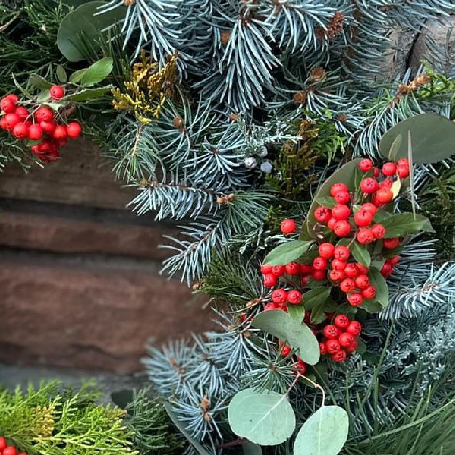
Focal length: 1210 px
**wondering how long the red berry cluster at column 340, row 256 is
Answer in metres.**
0.129

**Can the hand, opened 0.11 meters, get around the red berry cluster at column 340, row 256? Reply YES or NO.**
YES

